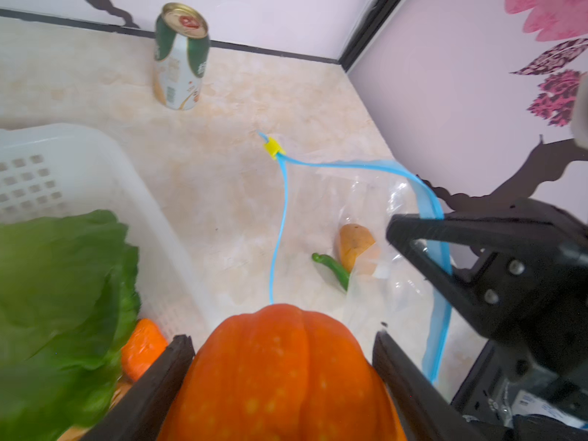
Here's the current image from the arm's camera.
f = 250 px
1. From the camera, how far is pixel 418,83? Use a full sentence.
In this image, the depth of pixel 418,83 is roughly 24 inches.
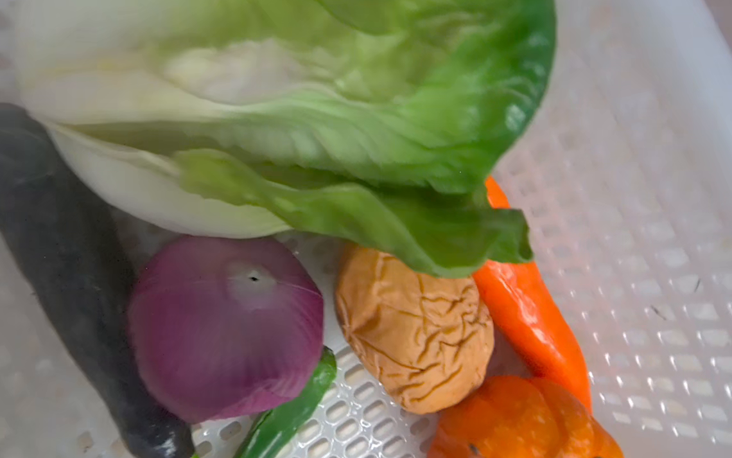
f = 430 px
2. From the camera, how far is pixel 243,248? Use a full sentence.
In this image, the depth of pixel 243,248 is roughly 6 inches.
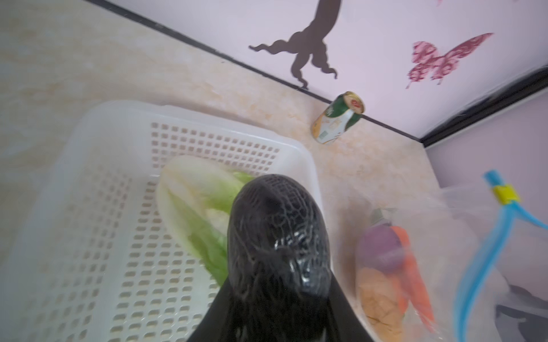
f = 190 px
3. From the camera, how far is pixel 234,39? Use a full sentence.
In this image, the depth of pixel 234,39 is roughly 18 inches.
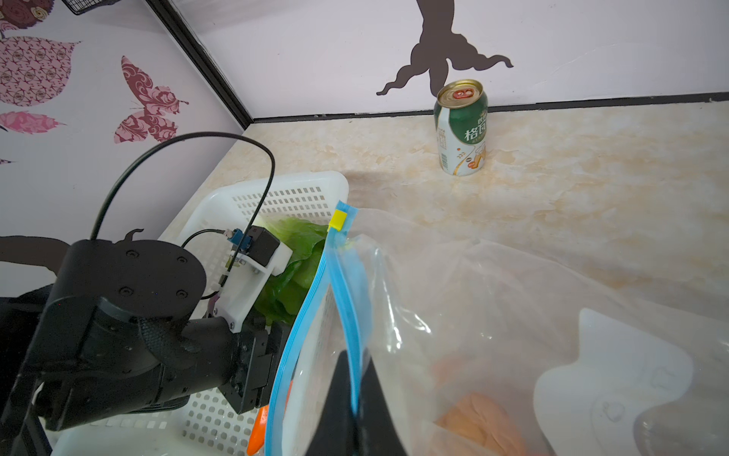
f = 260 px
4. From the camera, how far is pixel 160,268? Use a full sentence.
In this image, the depth of pixel 160,268 is roughly 7 inches.
